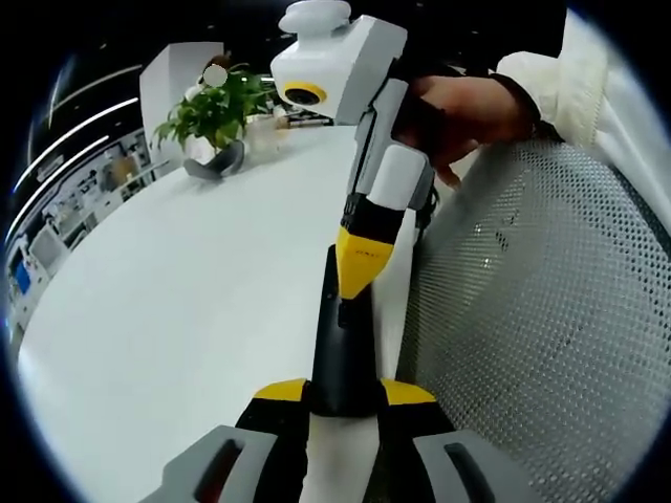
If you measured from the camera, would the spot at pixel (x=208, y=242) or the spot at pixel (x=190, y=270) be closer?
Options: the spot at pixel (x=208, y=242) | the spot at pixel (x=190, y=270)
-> the spot at pixel (x=190, y=270)
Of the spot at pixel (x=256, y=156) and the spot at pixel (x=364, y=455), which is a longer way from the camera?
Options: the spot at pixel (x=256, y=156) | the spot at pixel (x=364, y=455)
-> the spot at pixel (x=256, y=156)
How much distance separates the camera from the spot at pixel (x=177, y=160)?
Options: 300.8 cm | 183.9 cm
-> 183.9 cm
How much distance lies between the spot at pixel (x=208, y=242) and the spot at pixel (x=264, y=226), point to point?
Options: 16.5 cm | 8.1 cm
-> 8.1 cm
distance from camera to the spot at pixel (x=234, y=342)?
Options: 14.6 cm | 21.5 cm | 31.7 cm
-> 14.6 cm
